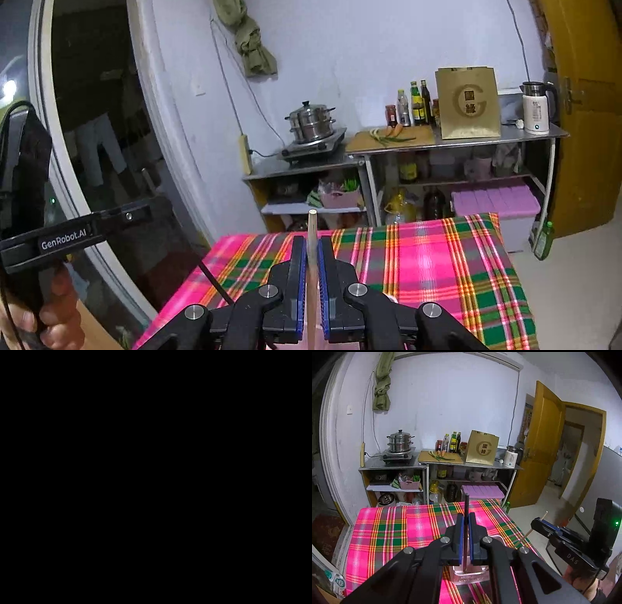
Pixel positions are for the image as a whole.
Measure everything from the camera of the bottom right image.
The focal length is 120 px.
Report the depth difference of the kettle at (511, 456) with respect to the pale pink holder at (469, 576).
97.7 cm.
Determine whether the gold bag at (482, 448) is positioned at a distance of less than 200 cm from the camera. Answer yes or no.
Yes.
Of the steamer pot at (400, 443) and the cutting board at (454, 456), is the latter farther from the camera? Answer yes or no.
Yes.
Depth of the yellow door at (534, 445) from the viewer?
130.4 cm.
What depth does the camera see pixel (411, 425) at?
119.6 cm.
